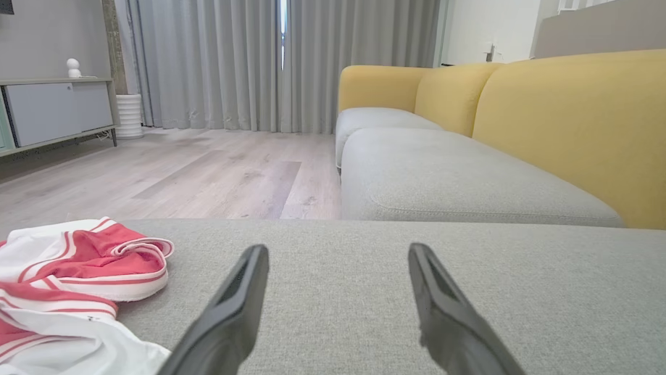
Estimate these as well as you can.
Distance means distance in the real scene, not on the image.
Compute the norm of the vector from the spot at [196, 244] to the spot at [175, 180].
Roughly 5.7 feet

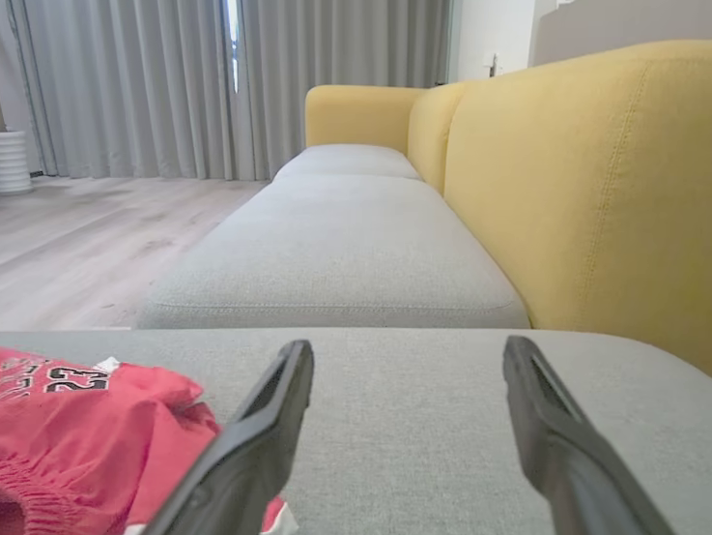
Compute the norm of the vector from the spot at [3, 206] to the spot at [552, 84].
Roughly 9.9 feet

